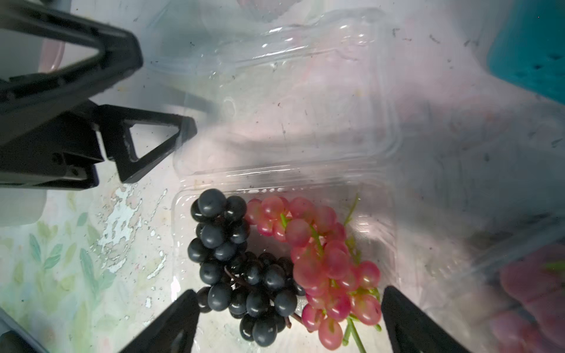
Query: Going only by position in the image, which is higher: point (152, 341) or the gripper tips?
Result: In the image, the gripper tips appear higher than point (152, 341).
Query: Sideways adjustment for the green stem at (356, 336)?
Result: My estimate is 2.3 in to the right.
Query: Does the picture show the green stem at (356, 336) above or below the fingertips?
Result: In the picture, the green stem at (356, 336) is below the fingertips.
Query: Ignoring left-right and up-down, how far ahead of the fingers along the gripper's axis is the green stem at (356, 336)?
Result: The green stem at (356, 336): 1.3 in.
